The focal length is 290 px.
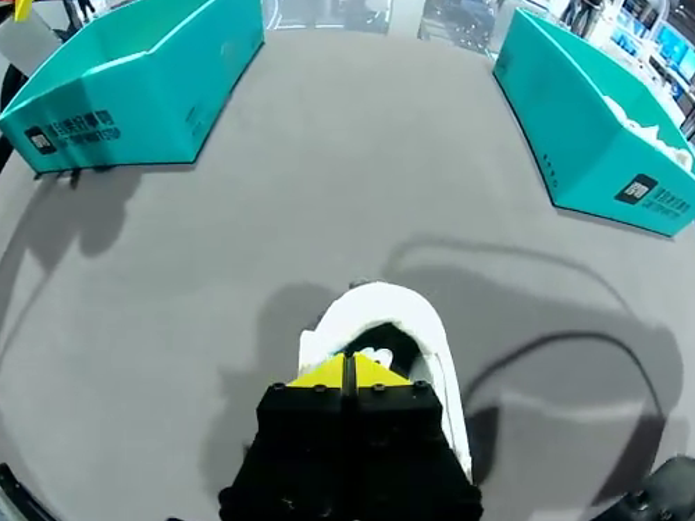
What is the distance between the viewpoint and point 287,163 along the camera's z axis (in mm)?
280

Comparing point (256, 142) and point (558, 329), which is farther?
point (256, 142)

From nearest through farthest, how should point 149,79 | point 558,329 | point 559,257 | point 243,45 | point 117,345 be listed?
1. point 149,79
2. point 117,345
3. point 558,329
4. point 559,257
5. point 243,45

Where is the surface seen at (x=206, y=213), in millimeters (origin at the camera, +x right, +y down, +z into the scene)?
(-132, -43, 252)

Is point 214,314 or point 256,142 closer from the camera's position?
point 214,314

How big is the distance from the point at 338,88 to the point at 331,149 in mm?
117

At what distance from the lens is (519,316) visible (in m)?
0.227

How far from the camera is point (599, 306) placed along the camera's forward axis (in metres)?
0.233

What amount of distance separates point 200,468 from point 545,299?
332 millimetres

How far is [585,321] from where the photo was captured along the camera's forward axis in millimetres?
226

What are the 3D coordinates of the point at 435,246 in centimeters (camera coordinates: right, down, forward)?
(7.7, -1.2, 25.0)

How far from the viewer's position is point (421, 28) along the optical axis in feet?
1.507

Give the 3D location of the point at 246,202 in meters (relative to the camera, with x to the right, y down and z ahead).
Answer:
(-0.093, -0.054, 0.259)

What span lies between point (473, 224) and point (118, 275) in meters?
0.345

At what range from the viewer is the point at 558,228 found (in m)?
0.268

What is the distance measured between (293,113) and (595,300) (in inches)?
15.98

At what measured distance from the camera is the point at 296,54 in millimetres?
372

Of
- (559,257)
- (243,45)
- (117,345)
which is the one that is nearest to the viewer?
(117,345)

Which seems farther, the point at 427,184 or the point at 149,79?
the point at 427,184

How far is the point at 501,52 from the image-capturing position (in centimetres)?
34.8

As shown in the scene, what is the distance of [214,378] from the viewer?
0.641ft

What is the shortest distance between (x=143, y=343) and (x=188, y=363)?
4.8cm

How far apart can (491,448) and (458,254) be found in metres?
0.171
